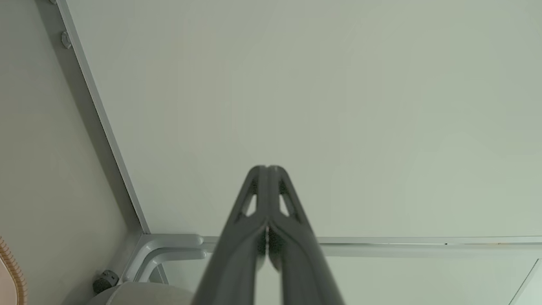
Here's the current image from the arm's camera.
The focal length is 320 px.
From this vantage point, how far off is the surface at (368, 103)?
about 0.669 m
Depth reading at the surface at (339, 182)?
about 0.795 m
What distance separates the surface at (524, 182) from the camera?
about 0.755 m
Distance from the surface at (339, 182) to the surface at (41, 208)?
about 0.665 m
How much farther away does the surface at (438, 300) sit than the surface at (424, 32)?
about 0.435 m
